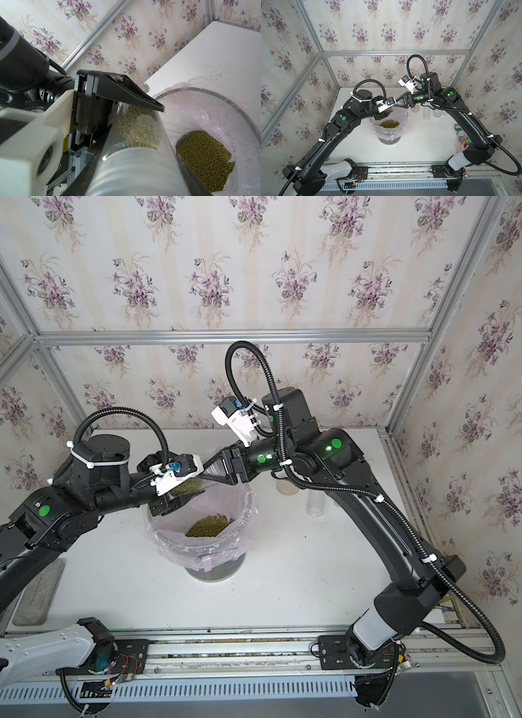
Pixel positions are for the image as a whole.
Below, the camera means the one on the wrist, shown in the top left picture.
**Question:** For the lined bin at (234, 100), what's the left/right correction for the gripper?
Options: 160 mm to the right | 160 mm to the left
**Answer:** 160 mm to the right

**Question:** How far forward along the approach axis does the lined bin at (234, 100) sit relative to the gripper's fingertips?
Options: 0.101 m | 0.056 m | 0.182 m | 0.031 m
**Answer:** 0.101 m

